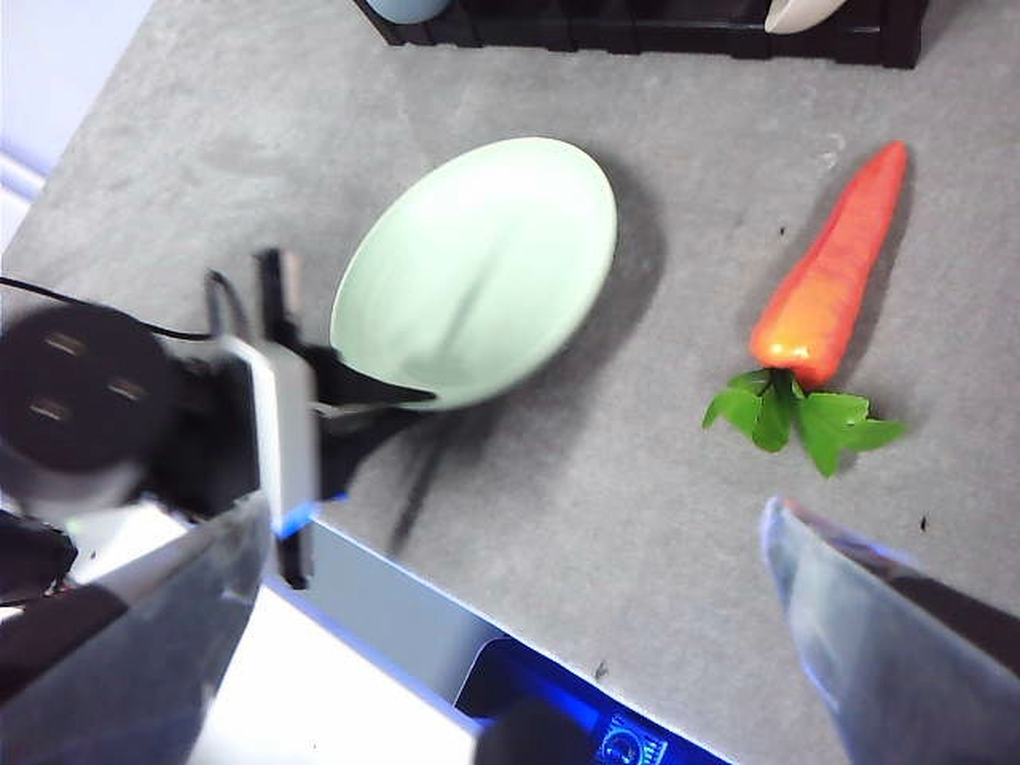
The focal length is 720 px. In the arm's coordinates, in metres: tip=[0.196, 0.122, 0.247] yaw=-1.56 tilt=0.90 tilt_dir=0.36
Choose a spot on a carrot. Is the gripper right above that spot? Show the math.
Carrot: pixel (802, 333)
Where the gripper would land: (725, 648)
Error right in the image ≈ 0.056 m
Error up in the image ≈ 0.129 m
Image right, in the arm's axes = (cos(yaw), sin(yaw)) = (cos(-1.56), sin(-1.56)) = (0.011, -1.000)
Image up, in the arm's axes = (-sin(yaw), cos(yaw)) = (1.000, 0.011)
Move = error right · image right + error up · image up = 0.056 · (0.011, -1.000) + 0.129 · (1.000, 0.011) = (0.130, -0.055) m
New position = tip + move = (0.196, 0.122) + (0.130, -0.055) = (0.326, 0.067) m
Distance to move = √(0.130² + (-0.055)²) = 0.141 m
Lined up (within 0.02 m)? 0.141 ≥ 0.02, so no
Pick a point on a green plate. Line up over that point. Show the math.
Green plate: pixel (472, 279)
Where the gripper would land: (725, 648)
Error right in the image ≈ -0.135 m
Error up in the image ≈ 0.232 m
Image right, in the arm's axes = (cos(yaw), sin(yaw)) = (cos(-1.56), sin(-1.56)) = (0.011, -1.000)
Image up, in the arm's axes = (-sin(yaw), cos(yaw)) = (1.000, 0.011)
Move = error right · image right + error up · image up = -0.135 · (0.011, -1.000) + 0.232 · (1.000, 0.011) = (0.231, 0.138) m
New position = tip + move = (0.196, 0.122) + (0.231, 0.138) = (0.427, 0.260) m
Distance to move = √(0.231² + 0.138²) = 0.269 m
Lined up before the move (within 0.02 m)? 0.269 ≥ 0.02, so no
